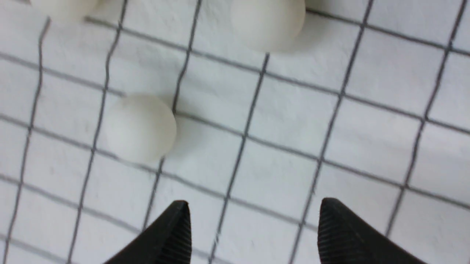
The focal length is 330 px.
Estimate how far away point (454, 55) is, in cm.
19.2
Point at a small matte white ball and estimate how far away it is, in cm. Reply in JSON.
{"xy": [139, 127], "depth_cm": 21.8}
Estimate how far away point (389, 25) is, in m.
0.19
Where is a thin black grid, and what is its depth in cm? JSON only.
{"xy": [443, 63], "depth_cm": 19.3}
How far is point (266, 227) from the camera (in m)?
0.22
